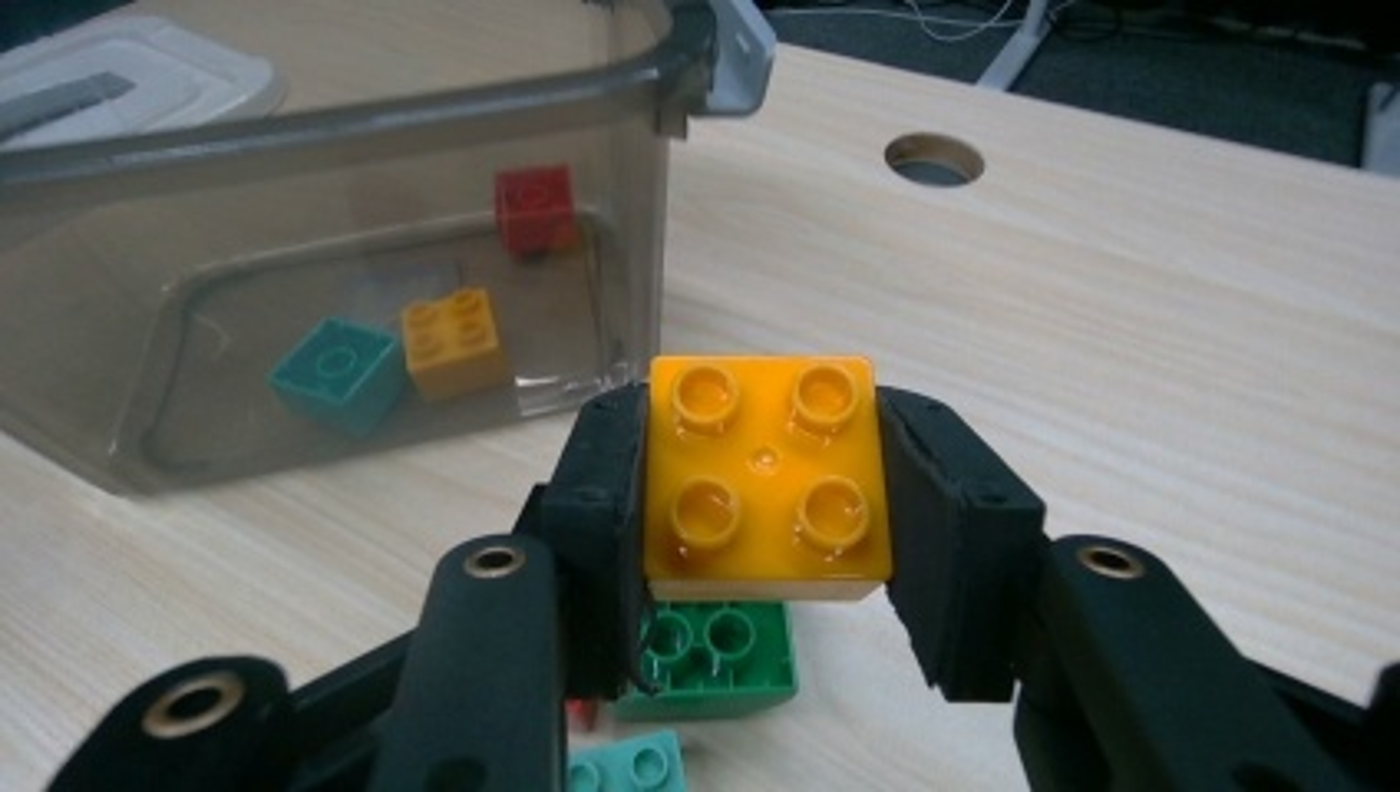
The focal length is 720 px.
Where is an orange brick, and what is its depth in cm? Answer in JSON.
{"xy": [767, 476], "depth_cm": 9.5}
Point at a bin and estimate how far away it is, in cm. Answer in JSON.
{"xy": [97, 156], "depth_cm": 13.7}
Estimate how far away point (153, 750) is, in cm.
5.0
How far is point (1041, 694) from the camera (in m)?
0.07
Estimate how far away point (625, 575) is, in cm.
7.3
